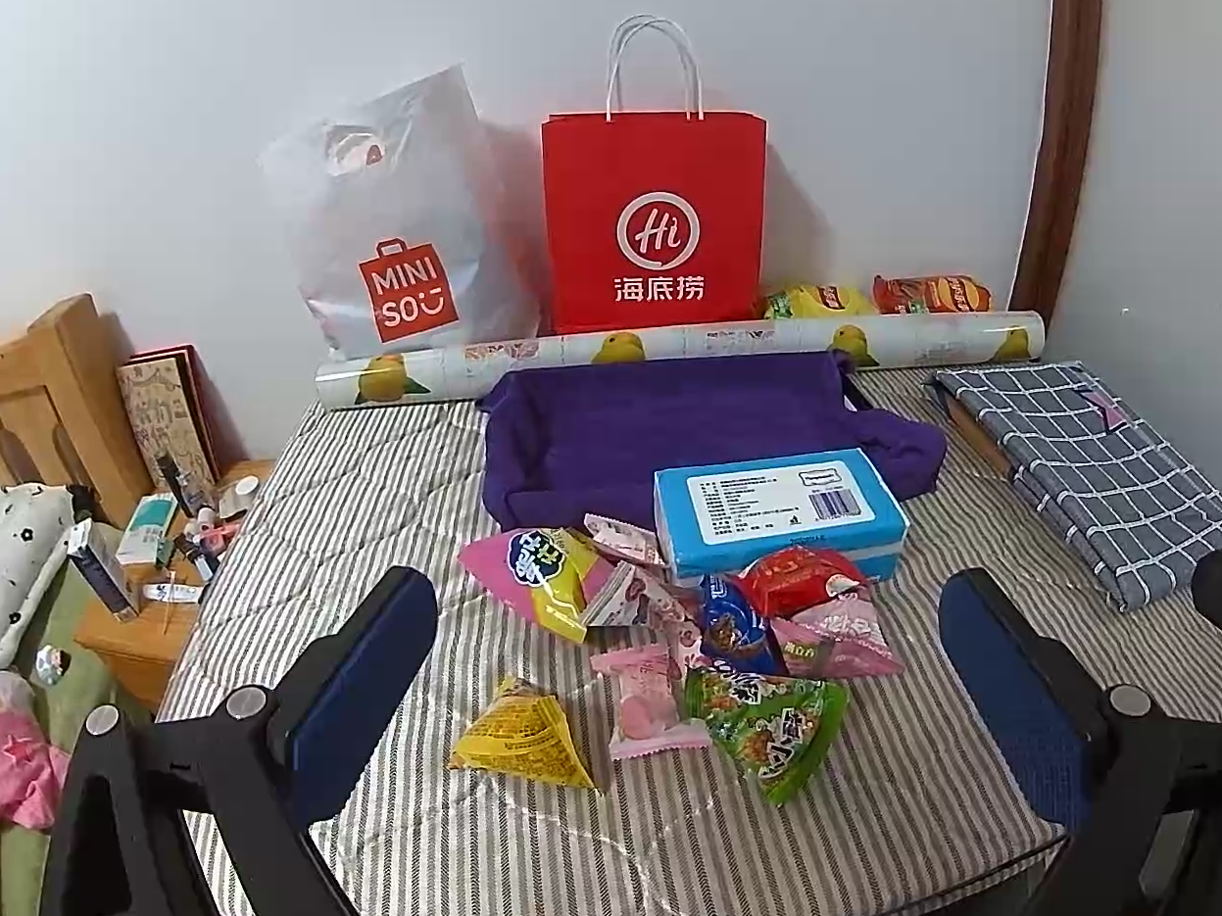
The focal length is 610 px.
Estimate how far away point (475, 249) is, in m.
0.556
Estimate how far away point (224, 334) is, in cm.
66.3
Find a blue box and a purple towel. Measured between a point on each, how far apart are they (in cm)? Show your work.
Blue box: at (724, 513), depth: about 37.9 cm
Purple towel: at (577, 438), depth: about 54.2 cm
Difference in the image plane: about 12.9 cm
Depth difference = 54.2 - 37.9 = 16.3 cm
Total distance = sqrt(difference in the image plane^2 + depth difference^2) = sqrt(12.9^2 + 16.3^2) = 20.8 cm
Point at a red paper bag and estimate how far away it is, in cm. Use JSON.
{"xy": [653, 199], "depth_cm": 58.5}
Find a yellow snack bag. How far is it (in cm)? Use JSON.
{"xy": [522, 734], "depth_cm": 24.9}
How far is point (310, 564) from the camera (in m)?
0.392
